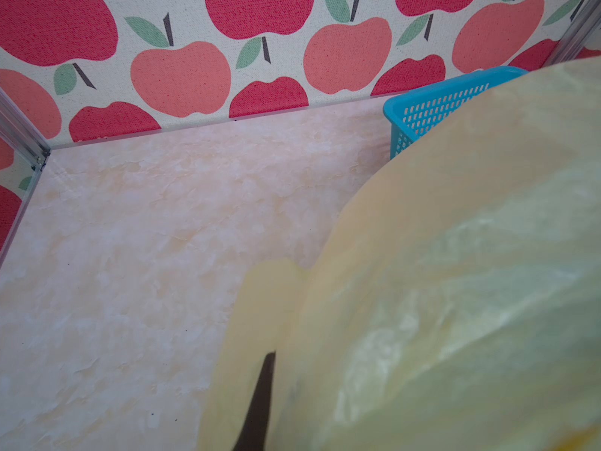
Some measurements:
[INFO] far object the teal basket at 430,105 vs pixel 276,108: pixel 276,108
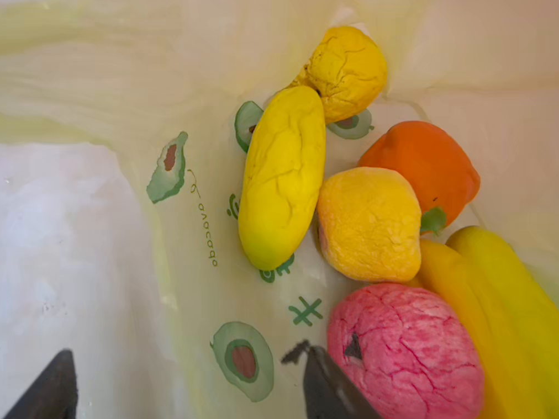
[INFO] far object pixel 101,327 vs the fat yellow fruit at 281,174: fat yellow fruit at 281,174
